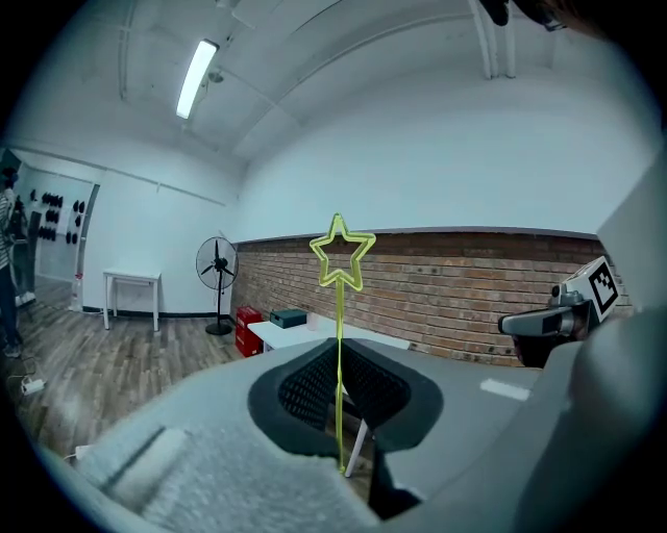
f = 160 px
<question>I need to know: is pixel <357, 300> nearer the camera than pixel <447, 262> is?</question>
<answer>no</answer>
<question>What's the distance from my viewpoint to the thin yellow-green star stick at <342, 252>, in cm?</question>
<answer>124.0 centimetres</answer>
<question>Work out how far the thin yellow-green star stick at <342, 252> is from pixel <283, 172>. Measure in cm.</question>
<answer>133.9 centimetres</answer>
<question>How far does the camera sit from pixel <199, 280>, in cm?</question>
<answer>223.1 centimetres</answer>
